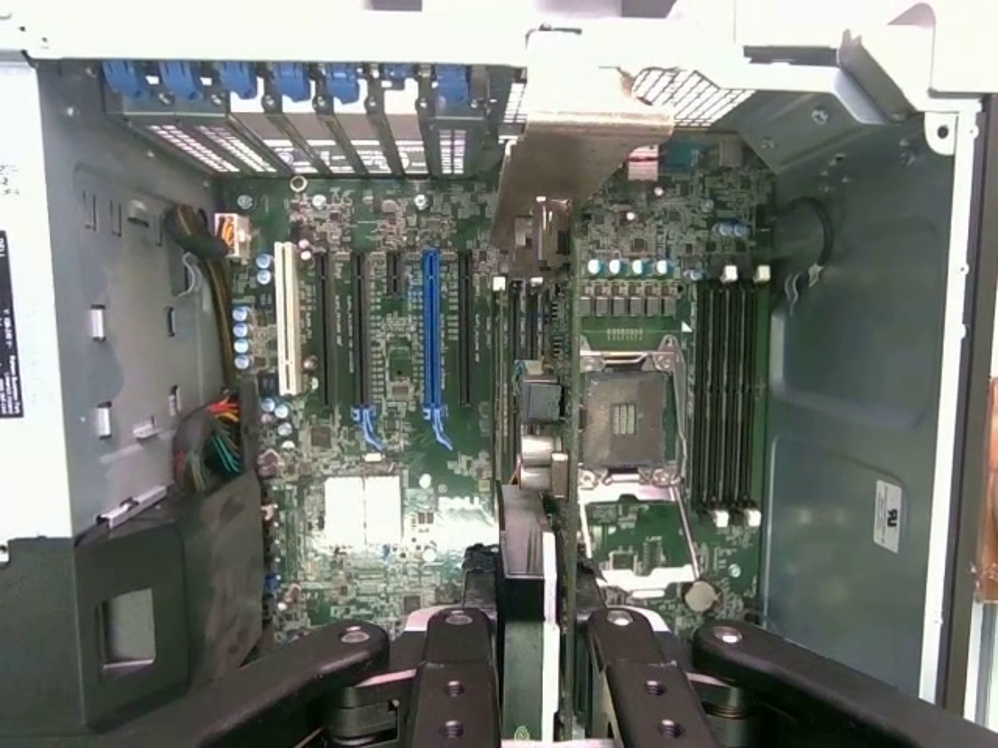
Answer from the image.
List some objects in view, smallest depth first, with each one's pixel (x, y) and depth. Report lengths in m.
coloured wire bundle: [187, 226], 0.290 m
coloured wire bundle: [208, 448], 0.307 m
green computer motherboard: [379, 345], 0.361 m

